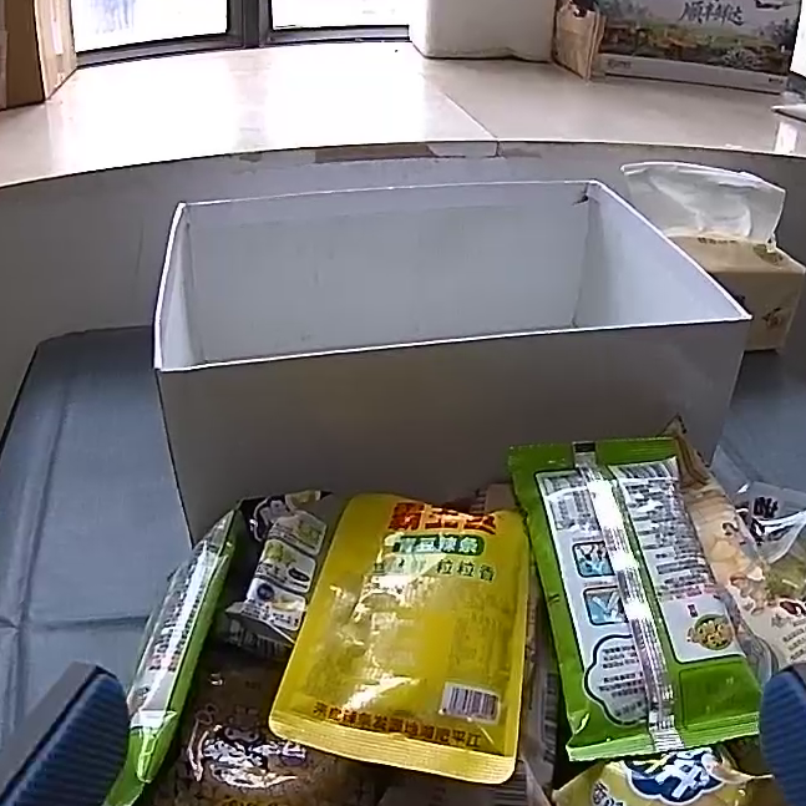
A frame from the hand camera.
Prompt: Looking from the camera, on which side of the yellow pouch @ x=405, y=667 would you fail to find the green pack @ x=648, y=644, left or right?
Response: left

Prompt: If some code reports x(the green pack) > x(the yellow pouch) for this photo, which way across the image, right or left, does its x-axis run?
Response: right

